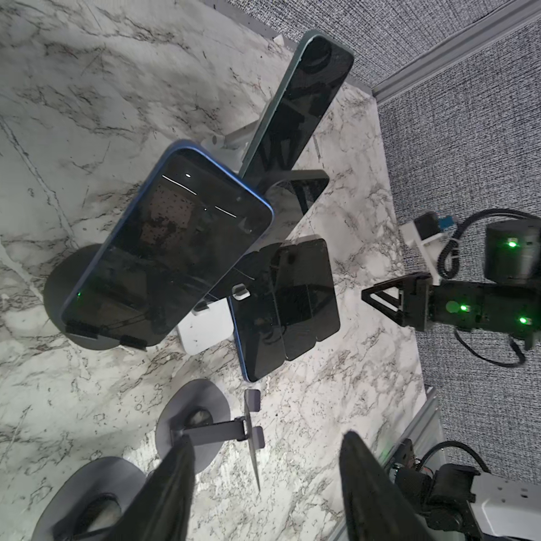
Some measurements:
### For the phone seen at (195, 218), what's the left/right correction for the gripper, in centimeters?
Left by 3.8 cm

### Which way in the onboard image, up or down, gets the tool pointing at the phone seen at (195, 218)?
Up

### Along the approach direction, how far must the gripper still advance to reach the phone seen at (195, 218), in centimeters?
About 10.6 cm

